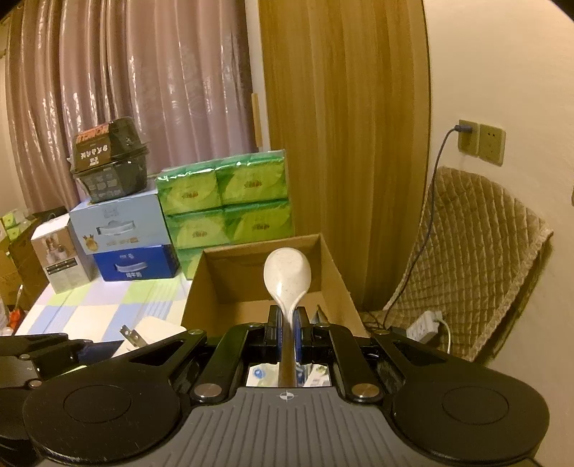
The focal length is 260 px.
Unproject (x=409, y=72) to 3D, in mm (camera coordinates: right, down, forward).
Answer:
(361, -514, 601)

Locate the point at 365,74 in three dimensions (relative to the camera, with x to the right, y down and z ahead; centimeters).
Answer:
(21.5, -47.2, 59.8)

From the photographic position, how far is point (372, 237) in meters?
0.863

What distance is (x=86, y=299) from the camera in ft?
1.789

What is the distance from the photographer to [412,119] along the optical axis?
676 millimetres

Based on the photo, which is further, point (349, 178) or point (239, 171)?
point (349, 178)

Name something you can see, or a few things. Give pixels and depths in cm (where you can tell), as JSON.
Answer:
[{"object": "box", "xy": [230, 280], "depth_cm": 49.0}, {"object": "adapter", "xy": [151, 331]}, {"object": "spoon", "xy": [287, 273], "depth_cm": 16.4}]

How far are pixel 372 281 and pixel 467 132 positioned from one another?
0.621 meters

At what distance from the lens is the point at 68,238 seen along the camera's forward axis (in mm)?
525

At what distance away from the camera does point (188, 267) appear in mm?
582

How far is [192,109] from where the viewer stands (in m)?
1.277

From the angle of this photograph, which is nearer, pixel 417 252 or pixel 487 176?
pixel 487 176

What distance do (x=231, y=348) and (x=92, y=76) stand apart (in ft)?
5.828

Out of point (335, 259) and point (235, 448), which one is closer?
point (235, 448)

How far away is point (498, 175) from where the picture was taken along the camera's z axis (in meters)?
0.472

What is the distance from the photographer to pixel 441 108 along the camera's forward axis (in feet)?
2.033

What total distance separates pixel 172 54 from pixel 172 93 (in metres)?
0.241

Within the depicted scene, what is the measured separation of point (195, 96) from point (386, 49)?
1071 mm
